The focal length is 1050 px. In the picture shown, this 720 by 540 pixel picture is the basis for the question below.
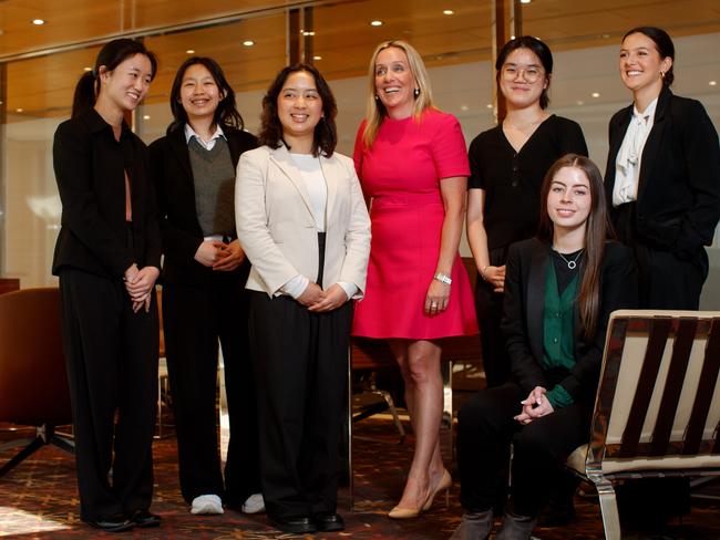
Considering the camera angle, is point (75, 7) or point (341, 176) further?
point (75, 7)

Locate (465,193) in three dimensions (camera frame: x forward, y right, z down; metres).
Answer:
(3.81, 0.38, -0.28)

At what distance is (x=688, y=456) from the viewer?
2.93 meters

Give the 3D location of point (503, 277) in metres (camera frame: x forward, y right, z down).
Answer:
(3.59, 0.49, 0.02)

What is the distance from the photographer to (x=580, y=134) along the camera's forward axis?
370 centimetres

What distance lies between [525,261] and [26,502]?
227 cm

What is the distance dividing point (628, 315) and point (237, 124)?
1877 mm

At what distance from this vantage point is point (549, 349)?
10.5 feet

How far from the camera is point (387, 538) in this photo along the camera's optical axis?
11.5ft

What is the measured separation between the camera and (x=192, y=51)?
773 centimetres

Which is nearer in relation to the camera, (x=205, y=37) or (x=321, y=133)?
(x=321, y=133)

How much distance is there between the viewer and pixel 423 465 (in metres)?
3.81

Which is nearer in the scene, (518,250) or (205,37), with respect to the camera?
(518,250)

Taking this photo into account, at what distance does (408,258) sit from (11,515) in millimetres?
1779

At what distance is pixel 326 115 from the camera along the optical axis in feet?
12.4

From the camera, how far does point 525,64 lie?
3.70 metres

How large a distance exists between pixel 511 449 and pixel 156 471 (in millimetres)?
2244

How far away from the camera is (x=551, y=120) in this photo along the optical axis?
12.2 ft

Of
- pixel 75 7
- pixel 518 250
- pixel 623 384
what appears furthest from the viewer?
pixel 75 7

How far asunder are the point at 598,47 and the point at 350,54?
5.80 feet

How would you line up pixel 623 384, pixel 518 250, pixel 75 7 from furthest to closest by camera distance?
pixel 75 7 > pixel 518 250 > pixel 623 384

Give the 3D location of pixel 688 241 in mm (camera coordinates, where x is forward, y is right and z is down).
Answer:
(3375, 1054, -91)

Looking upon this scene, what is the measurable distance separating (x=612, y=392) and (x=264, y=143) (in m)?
1.56
